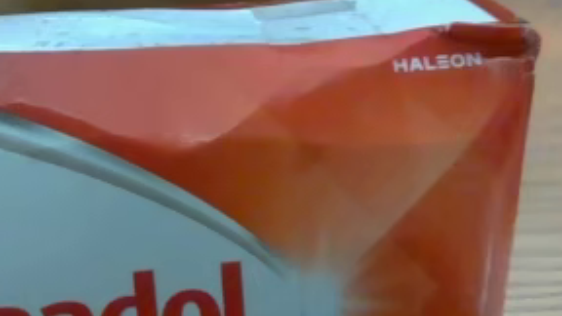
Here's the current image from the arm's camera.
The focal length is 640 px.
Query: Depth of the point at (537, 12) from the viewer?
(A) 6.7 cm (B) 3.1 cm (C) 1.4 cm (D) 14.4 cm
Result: D
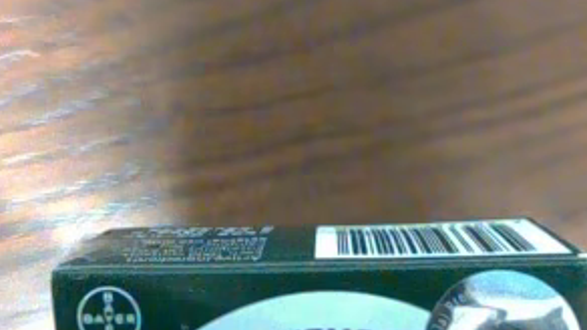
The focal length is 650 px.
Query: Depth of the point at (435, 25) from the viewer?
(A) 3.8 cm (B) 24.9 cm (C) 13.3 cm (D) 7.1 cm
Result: C
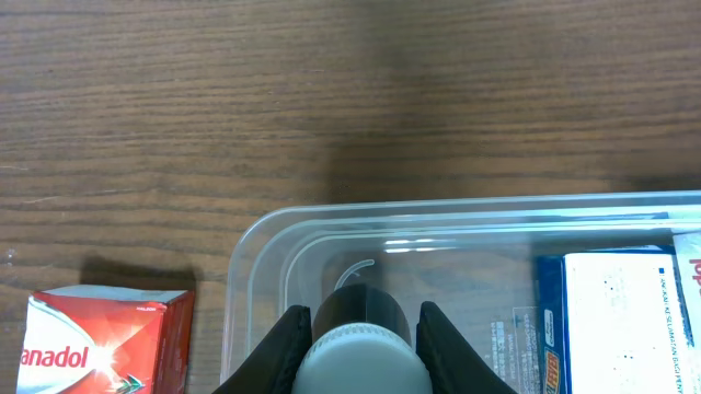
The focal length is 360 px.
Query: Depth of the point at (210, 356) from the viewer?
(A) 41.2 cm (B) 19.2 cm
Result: B
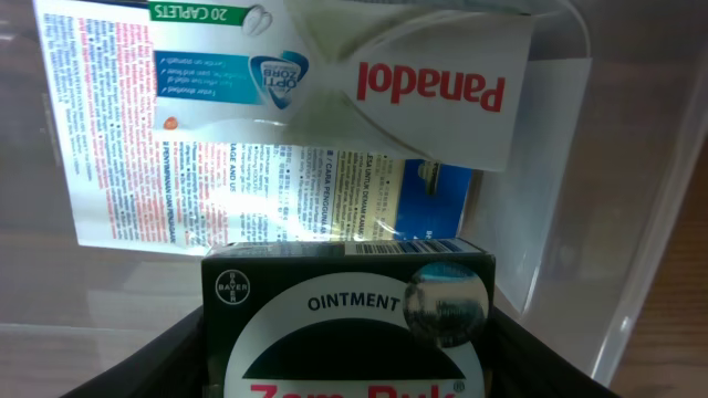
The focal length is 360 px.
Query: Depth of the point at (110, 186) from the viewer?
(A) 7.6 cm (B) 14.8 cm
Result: B
